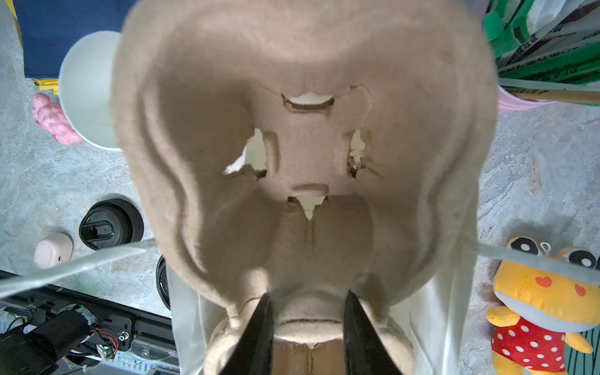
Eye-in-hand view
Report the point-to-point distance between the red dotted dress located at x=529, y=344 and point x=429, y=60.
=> 46.6cm
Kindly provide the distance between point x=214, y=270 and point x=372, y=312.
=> 6.3cm
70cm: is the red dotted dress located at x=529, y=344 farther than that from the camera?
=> No
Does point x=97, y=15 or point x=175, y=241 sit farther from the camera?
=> Point x=97, y=15
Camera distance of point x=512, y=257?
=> 32.0cm
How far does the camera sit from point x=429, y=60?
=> 5.3cm
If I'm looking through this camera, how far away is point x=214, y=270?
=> 8.1cm
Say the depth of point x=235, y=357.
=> 6.0cm
